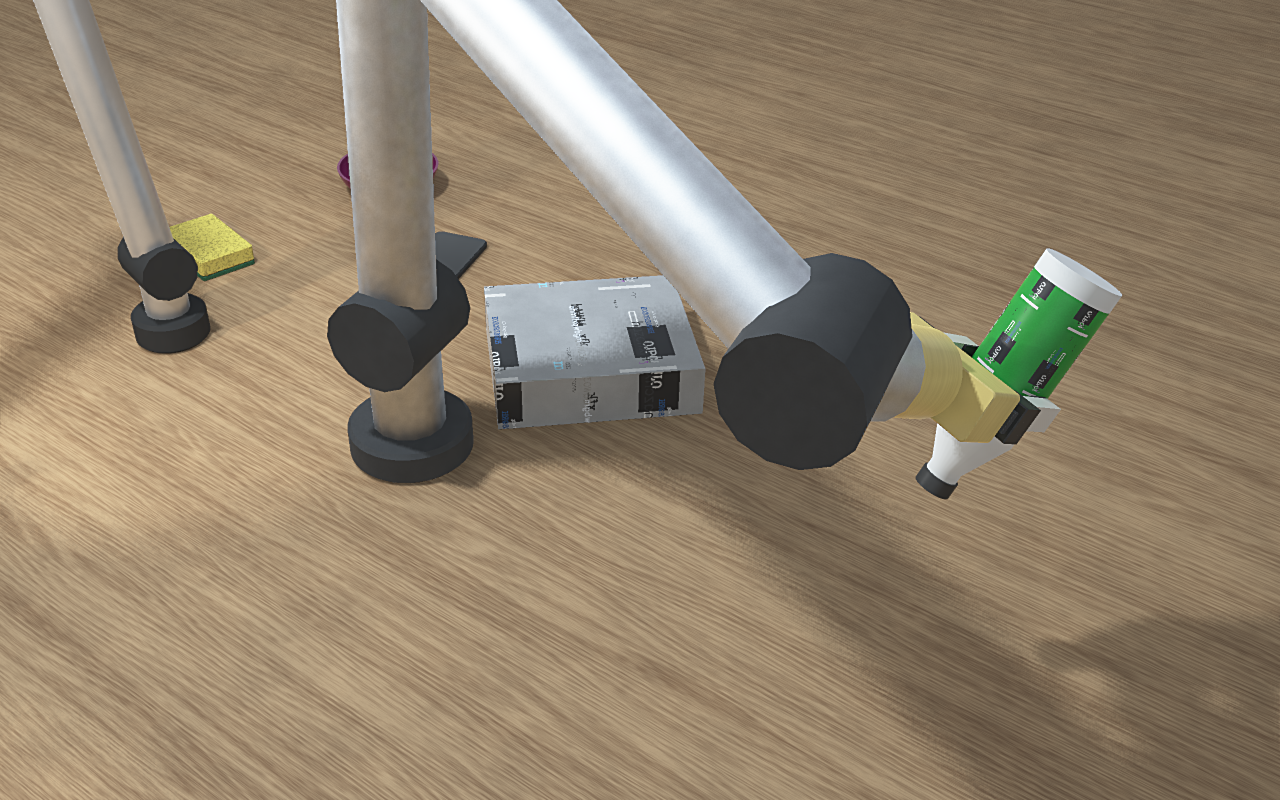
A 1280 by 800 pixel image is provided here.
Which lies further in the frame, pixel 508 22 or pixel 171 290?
pixel 171 290

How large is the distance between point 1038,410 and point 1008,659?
0.285 metres

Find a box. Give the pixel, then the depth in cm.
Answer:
(591, 352), 133.0 cm

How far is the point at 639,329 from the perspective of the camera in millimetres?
1367

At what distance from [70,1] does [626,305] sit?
607 millimetres

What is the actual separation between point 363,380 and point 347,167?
620mm

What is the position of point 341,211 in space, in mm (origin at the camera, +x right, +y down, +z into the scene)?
(-385, -243, 1681)

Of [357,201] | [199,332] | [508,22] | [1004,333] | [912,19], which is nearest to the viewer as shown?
[508,22]

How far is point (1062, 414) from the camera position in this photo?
1.361 meters

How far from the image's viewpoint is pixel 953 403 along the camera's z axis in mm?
862

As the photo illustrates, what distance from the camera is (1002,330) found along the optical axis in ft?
3.115

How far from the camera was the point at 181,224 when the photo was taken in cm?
158.8

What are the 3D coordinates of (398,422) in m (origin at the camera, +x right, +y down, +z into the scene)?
(-0.228, 0.021, 1.229)

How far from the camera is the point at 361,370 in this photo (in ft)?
3.896

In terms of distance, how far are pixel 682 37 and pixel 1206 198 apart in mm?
891

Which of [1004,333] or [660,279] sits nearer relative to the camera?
[1004,333]

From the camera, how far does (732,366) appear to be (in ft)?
2.438

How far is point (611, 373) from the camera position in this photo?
4.267 feet
